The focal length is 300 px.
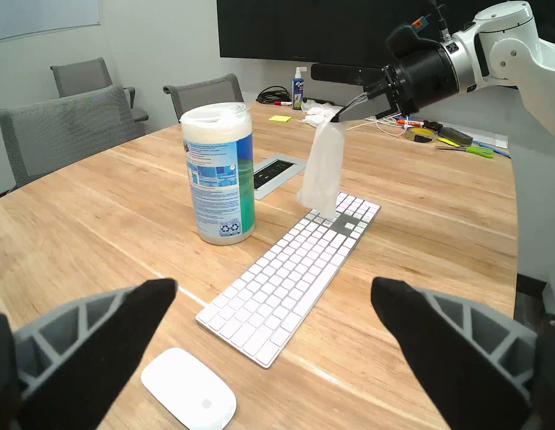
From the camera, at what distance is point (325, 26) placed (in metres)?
1.190

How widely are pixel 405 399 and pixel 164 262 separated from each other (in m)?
0.384

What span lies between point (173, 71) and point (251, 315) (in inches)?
79.99

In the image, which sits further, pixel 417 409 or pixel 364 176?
pixel 364 176

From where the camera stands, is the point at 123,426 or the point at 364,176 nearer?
the point at 123,426

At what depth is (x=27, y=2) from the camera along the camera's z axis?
1557 mm

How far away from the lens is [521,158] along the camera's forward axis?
1.108m

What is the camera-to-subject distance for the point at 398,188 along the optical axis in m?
0.690

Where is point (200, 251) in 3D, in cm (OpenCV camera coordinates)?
(-12.8, 6.2, 49.2)

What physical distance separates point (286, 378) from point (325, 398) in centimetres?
4.7

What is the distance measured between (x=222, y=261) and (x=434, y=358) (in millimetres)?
420

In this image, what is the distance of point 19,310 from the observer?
369mm

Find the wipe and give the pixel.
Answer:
[323, 167]

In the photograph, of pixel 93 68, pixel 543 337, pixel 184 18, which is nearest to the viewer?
pixel 543 337

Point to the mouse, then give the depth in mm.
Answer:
[189, 393], 282 mm

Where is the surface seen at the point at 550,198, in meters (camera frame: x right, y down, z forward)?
(1.187, -0.064, 1.101)

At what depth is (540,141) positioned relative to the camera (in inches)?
40.84

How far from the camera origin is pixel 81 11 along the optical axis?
6.337 ft

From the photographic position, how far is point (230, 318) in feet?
1.219
